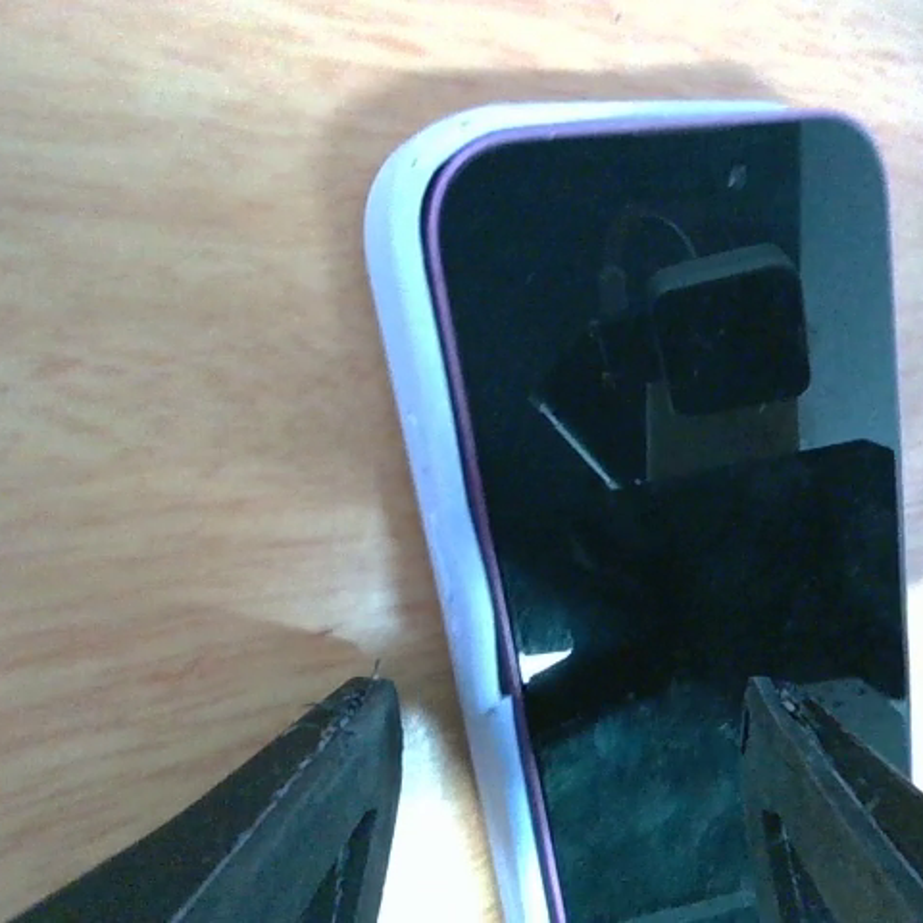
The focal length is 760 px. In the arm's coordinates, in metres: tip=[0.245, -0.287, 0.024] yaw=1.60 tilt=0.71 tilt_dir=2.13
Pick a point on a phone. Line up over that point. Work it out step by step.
Phone: pixel (633, 297)
Spot straight below the gripper: (555, 713)
Error right in the picture ≈ 0.011 m
Error up in the picture ≈ 0.054 m
Picture right, in the arm's axes = (cos(yaw), sin(yaw)) = (cos(1.60), sin(1.60)) = (-0.029, 1.000)
Picture up, in the arm's axes = (-sin(yaw), cos(yaw)) = (-1.000, -0.029)
Move = error right × picture right + error up × picture up = 0.011 × (-0.029, 1.000) + 0.054 × (-1.000, -0.029) = (-0.054, 0.009) m
New position = tip + move = (0.245, -0.287) + (-0.054, 0.009) = (0.191, -0.278) m
Distance to move = √((-0.054)² + 0.009²) = 0.055 m
Lined up to begin with (within 0.02 m)? 0.055 ≥ 0.02, so no
